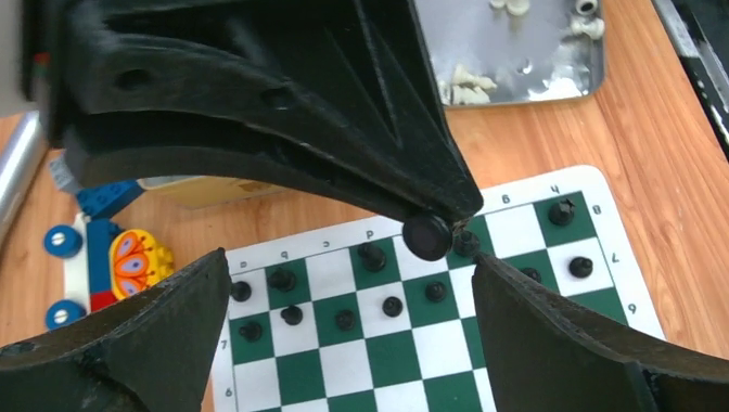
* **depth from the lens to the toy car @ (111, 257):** 38.4 cm
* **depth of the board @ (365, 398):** 34.8 cm
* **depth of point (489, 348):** 13.4 cm
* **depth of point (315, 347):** 36.6 cm
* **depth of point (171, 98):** 10.5 cm
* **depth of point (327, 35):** 13.9 cm
